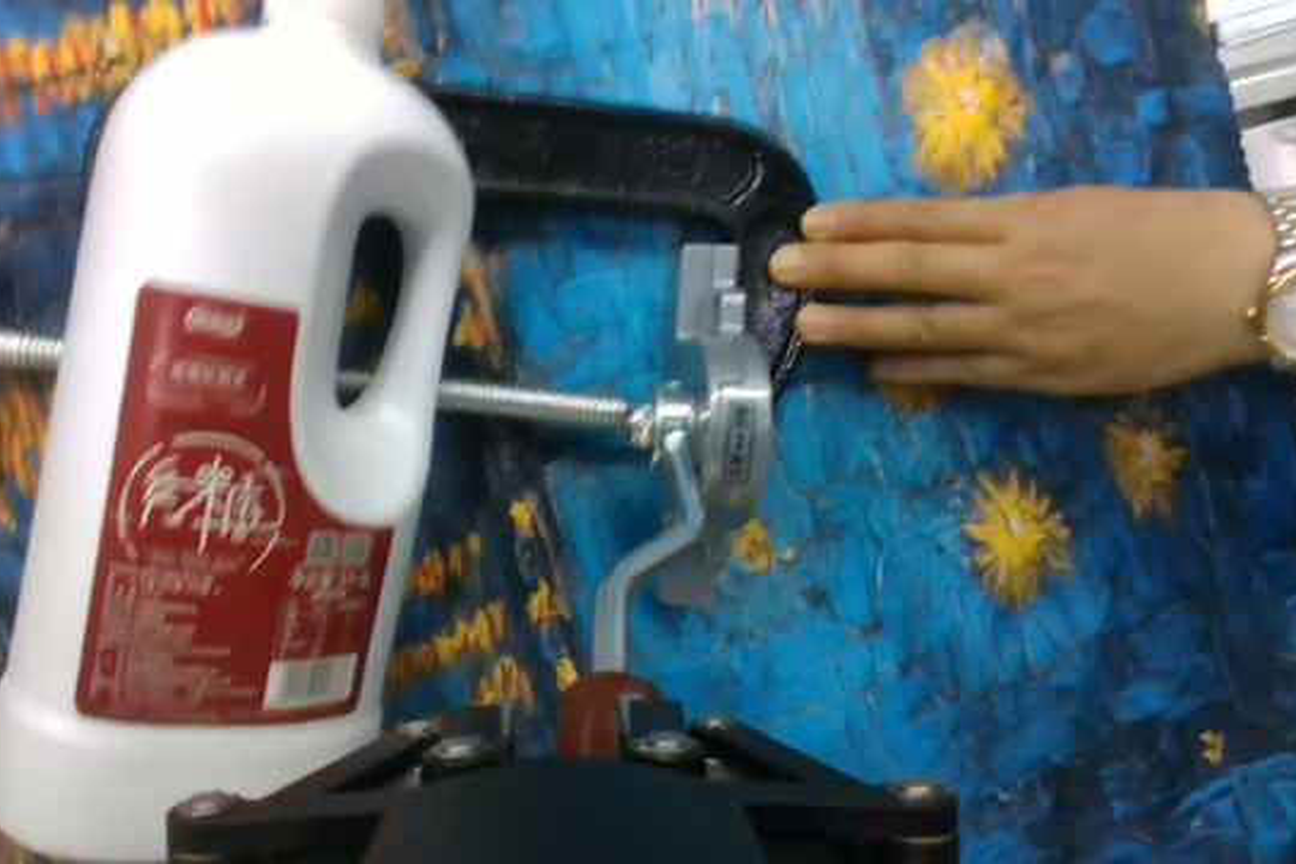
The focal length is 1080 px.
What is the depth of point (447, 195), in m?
0.373
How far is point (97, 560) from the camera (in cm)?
32.5
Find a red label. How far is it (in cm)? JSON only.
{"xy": [236, 586], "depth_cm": 33.5}
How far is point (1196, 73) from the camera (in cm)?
47.8
